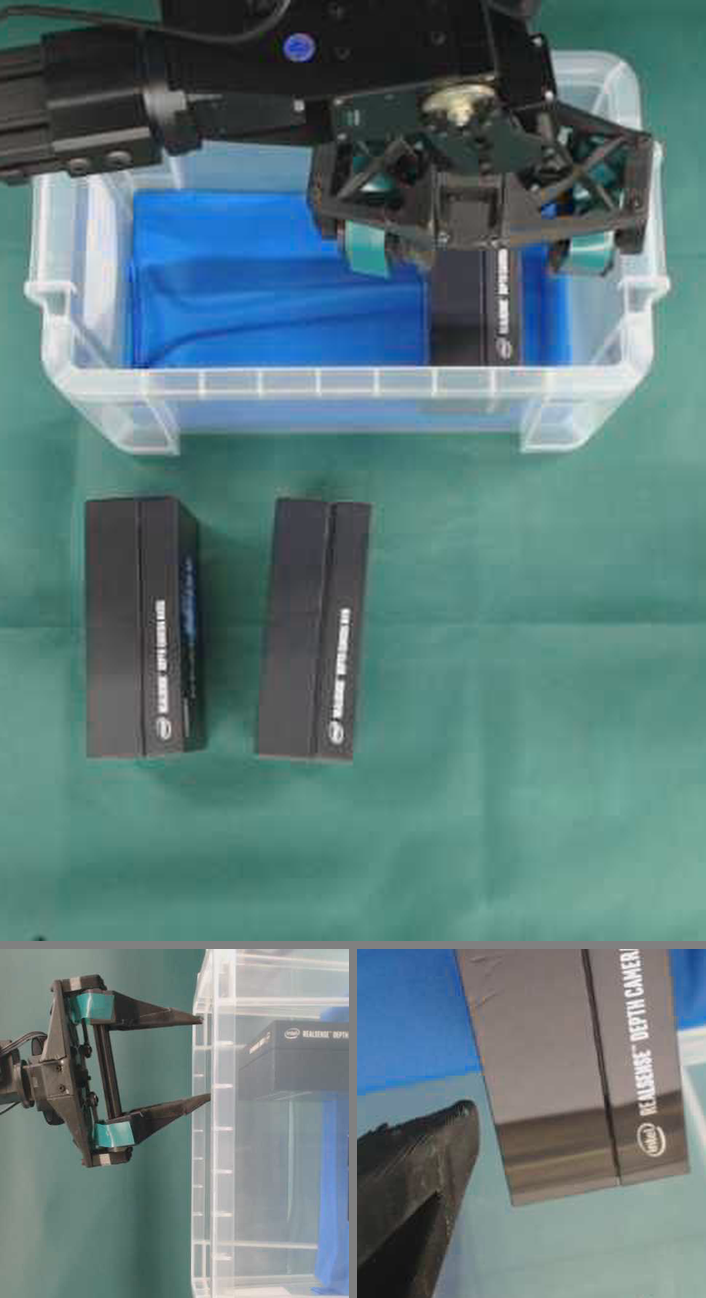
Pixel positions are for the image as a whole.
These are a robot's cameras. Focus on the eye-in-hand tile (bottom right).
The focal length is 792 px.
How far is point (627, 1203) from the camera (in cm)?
24.3
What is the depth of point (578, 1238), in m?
0.23
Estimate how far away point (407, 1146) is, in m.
0.13
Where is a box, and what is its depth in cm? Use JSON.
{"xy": [563, 984], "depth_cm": 19.9}
